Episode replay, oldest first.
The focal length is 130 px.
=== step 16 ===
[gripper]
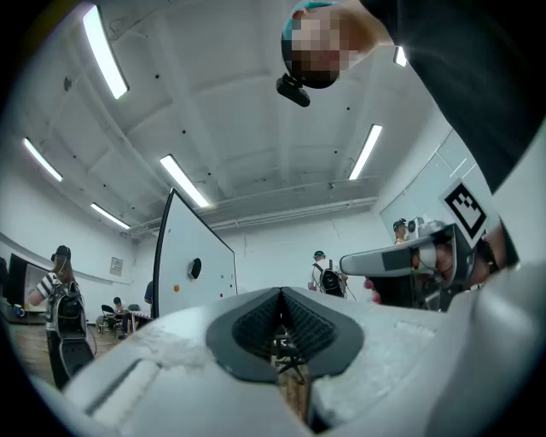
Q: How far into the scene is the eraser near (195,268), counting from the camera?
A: 0.62 m
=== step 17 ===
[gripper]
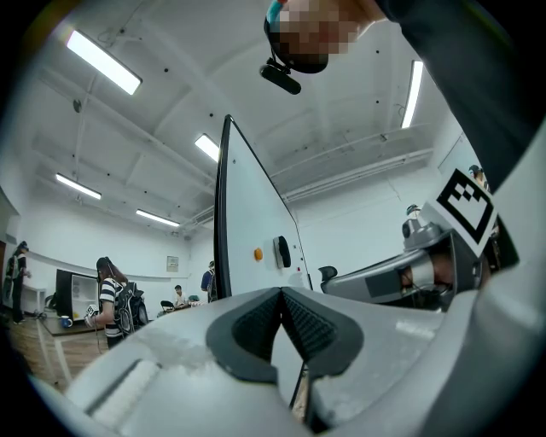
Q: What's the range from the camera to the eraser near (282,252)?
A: 0.42 m
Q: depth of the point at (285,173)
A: 3.10 m
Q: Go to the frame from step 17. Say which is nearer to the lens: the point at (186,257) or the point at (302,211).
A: The point at (302,211)
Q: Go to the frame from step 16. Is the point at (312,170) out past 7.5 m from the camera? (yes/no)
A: No
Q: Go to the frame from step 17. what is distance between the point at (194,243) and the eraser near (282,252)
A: 5.58 m
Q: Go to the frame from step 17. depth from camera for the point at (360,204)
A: 2.64 m
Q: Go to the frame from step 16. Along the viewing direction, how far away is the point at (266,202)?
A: 3.58 m
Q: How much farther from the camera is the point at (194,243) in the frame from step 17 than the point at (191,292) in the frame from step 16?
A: 4.22 m
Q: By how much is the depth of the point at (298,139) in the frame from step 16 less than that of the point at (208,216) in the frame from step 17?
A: 1.22 m
